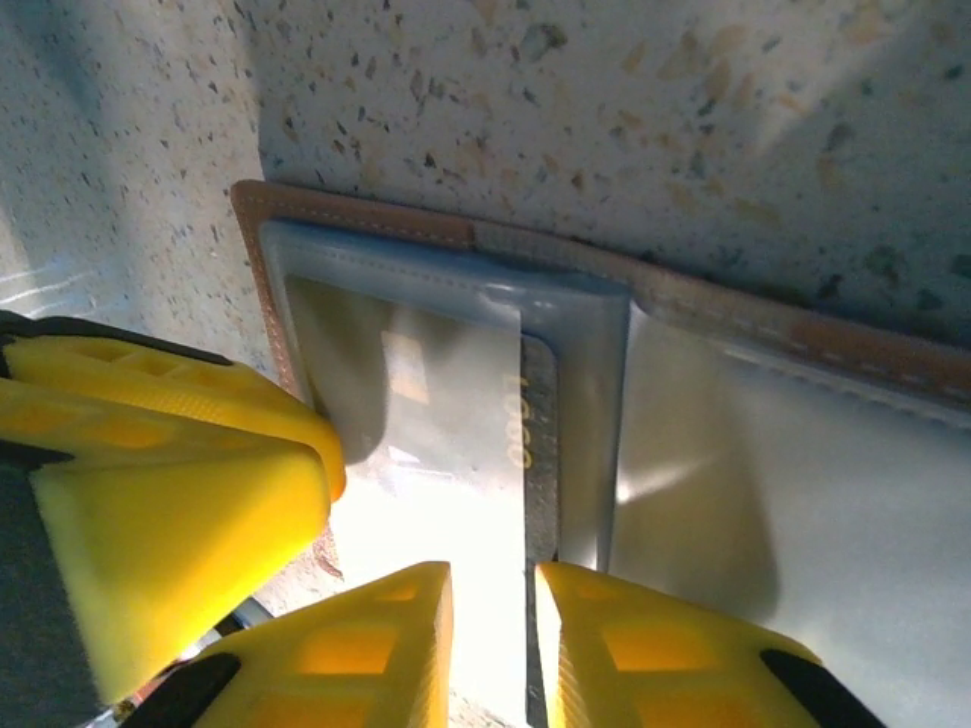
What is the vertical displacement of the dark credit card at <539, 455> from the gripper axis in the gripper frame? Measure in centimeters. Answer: 2.1 up
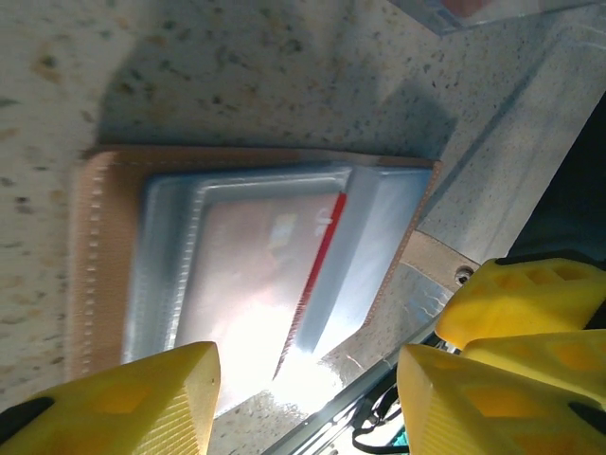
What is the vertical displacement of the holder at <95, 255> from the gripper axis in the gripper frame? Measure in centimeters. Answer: 3.2 up
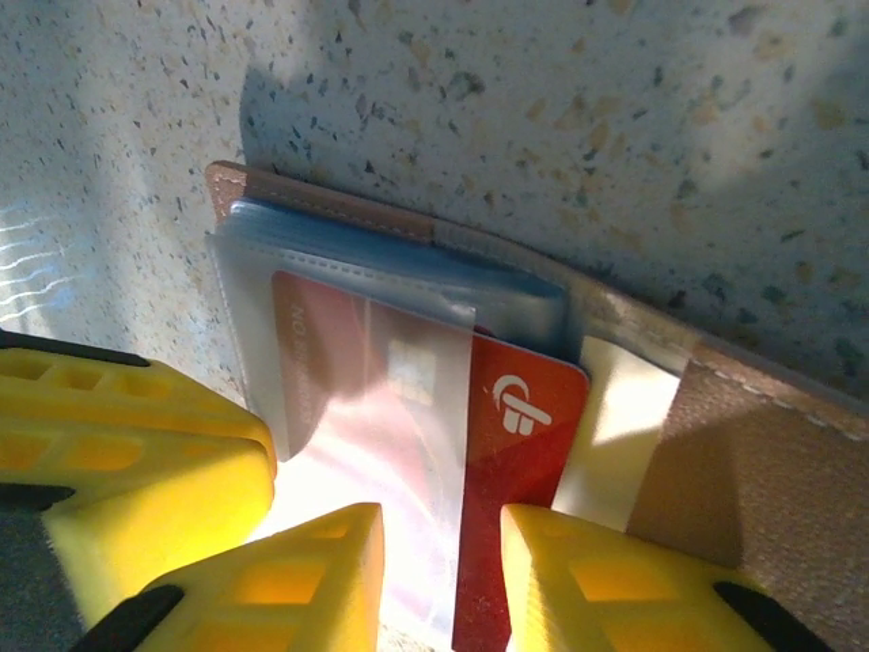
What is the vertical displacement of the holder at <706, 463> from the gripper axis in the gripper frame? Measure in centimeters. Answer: 2.8 up
